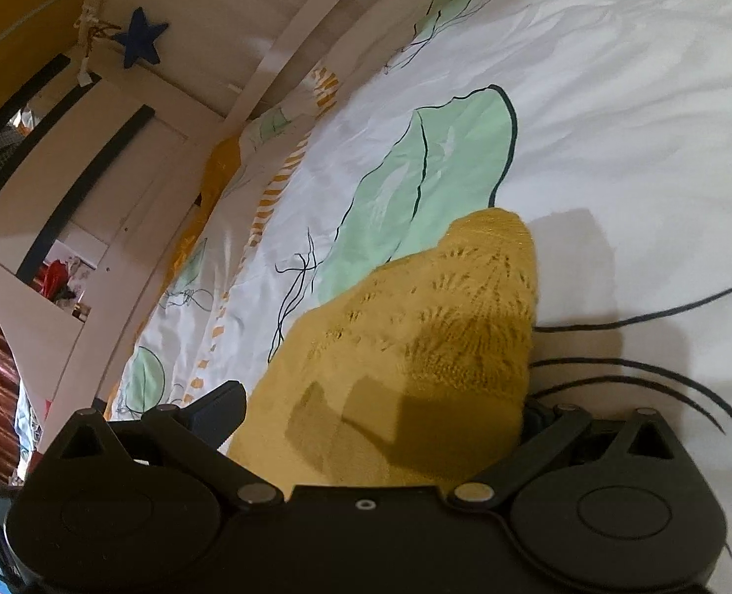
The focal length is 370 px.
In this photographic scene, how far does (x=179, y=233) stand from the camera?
0.97 meters

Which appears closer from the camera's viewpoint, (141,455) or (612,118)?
(141,455)

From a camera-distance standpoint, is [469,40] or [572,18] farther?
[469,40]

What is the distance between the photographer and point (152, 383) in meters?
0.59

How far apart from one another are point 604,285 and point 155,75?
4.661 ft

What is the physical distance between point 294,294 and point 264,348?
0.196 ft

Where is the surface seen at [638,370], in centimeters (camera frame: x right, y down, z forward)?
(7.5, 2.0, 8.0)

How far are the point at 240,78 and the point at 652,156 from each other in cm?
119.6

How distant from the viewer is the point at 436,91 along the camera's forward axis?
32.1cm

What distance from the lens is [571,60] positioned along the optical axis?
15.9cm

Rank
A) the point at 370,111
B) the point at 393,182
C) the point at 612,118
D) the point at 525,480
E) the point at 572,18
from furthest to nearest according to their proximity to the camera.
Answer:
the point at 370,111 > the point at 393,182 > the point at 572,18 > the point at 612,118 > the point at 525,480

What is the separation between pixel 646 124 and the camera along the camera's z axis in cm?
10.5

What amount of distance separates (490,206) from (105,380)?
96.7 cm

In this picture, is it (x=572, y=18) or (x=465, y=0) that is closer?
(x=572, y=18)

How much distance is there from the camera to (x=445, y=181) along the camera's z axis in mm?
214

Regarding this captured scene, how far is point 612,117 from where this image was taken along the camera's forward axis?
0.400ft

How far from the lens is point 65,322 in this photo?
2.341ft

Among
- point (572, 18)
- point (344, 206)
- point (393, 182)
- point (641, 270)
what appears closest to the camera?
point (641, 270)

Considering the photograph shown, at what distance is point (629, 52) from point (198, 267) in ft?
2.39

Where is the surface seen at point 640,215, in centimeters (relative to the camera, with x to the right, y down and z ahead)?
(9.3, -2.8, 9.7)

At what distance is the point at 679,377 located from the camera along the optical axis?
0.07 metres

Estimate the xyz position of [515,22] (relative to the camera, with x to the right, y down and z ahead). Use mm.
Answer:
(138, -255, 250)

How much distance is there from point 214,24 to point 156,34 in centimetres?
22.6
